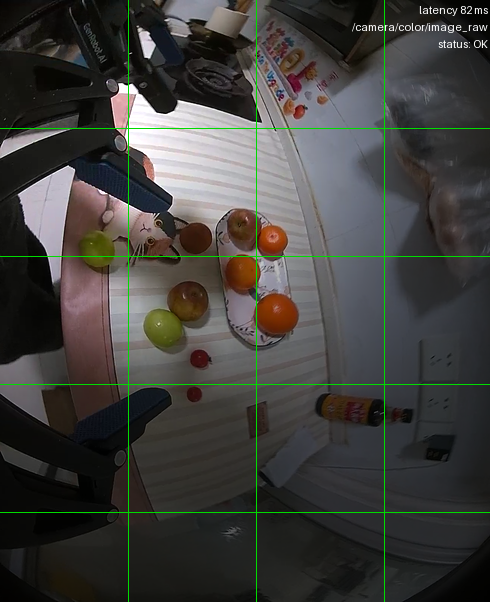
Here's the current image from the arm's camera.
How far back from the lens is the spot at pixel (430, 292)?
About 32.2 cm

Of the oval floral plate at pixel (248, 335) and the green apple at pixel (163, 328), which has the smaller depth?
The green apple

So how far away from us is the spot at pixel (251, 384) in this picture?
About 43.0 cm

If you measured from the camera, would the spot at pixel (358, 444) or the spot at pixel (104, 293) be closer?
The spot at pixel (104, 293)

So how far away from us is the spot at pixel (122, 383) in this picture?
About 31.7 cm

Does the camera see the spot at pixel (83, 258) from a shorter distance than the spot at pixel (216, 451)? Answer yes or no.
Yes

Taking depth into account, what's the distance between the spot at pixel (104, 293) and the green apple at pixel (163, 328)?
About 11.4 cm

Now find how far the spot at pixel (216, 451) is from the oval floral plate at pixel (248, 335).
About 23.3 cm

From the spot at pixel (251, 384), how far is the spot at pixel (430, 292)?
About 39.7 cm

